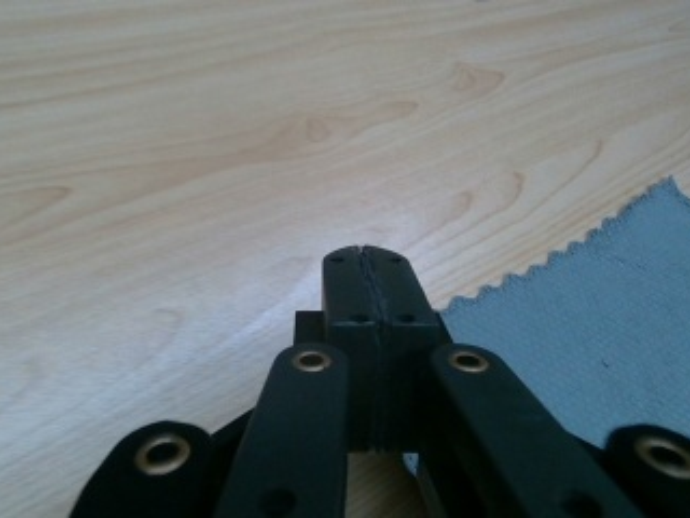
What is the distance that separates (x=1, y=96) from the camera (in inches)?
6.96

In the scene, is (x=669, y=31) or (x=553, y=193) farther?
(x=669, y=31)

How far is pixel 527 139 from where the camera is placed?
0.243 metres

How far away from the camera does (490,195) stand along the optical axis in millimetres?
215

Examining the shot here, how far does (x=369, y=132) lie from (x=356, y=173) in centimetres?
2.7

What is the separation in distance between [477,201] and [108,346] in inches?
6.25

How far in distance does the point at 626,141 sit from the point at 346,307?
9.51 inches

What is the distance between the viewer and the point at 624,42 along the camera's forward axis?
32.5cm

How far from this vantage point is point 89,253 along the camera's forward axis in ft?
0.501

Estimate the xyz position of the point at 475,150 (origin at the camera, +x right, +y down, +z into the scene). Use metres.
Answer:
(0.062, -0.052, 0.229)

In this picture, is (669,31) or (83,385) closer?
(83,385)

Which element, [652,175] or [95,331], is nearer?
[95,331]

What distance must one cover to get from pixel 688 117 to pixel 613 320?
6.92 inches

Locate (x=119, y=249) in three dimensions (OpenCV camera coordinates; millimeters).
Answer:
(-78, -3, 156)

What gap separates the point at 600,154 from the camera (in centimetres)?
25.1

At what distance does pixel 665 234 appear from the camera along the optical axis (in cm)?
22.9

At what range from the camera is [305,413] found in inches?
2.47
